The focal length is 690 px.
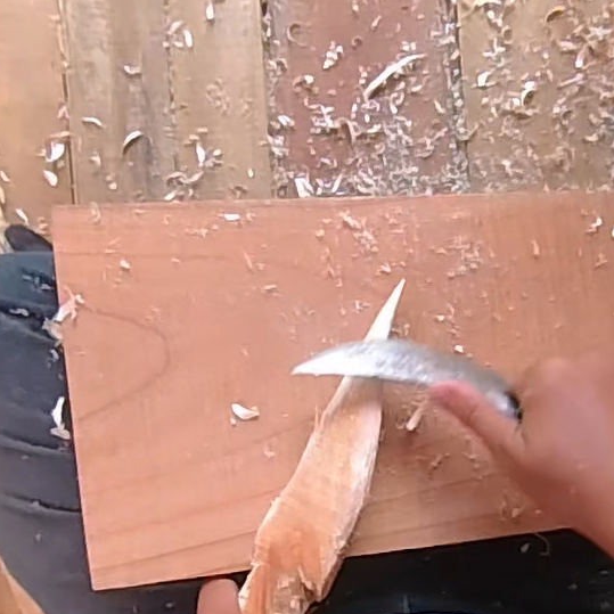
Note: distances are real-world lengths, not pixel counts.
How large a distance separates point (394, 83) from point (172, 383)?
1.344 ft

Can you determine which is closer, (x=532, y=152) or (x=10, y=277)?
(x=10, y=277)

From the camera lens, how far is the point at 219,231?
389 mm

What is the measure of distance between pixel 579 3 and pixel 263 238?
18.40 inches

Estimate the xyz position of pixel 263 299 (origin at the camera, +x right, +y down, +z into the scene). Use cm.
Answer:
(-2.3, -0.3, 39.0)

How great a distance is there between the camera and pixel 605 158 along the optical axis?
65.2cm

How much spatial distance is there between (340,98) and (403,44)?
7.9 cm

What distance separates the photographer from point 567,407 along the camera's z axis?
311 mm

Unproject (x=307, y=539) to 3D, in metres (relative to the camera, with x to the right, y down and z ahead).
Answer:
(0.000, 0.124, 0.358)

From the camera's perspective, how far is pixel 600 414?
1.000 feet

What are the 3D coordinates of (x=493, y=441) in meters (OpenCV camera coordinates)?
(0.092, 0.066, 0.329)

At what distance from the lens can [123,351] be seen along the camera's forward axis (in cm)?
38.3

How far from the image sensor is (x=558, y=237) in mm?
409

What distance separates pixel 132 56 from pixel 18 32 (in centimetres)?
10.1

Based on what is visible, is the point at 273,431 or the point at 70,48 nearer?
the point at 273,431

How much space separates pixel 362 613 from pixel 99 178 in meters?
0.446

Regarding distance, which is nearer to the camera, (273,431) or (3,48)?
(273,431)

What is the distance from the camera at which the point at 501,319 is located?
1.321ft

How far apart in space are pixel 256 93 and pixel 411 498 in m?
0.422

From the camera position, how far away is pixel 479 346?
15.78 inches

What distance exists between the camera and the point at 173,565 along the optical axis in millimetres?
379
